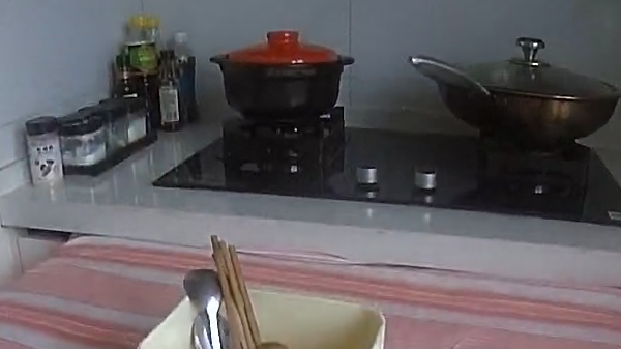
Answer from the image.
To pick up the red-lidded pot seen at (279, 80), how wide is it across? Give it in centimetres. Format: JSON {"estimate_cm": 20}
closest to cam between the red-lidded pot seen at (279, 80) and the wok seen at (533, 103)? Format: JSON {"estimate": "wok"}
